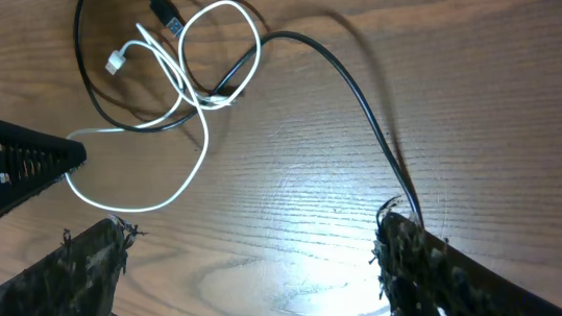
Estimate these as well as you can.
* **forward gripper travel left to the plug at column 115, row 62 (cm):** 26.2
* **the plug at column 115, row 62 lateral offset from jaws (cm; count right as positive):** -12.7
